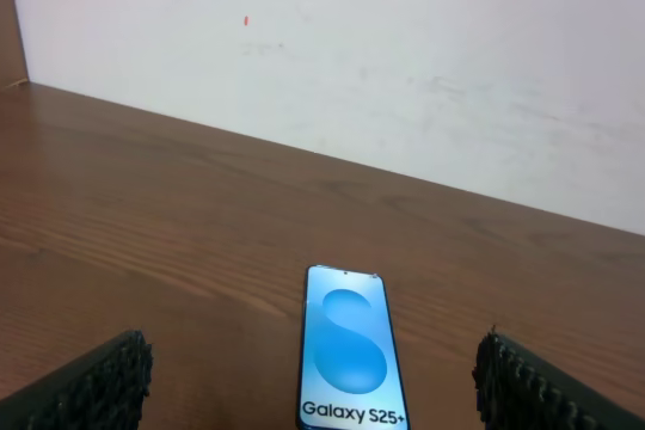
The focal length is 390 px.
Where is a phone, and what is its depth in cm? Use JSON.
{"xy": [350, 378], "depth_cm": 27.7}
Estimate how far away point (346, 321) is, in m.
0.32
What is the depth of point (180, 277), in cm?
33.7
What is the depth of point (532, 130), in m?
0.56
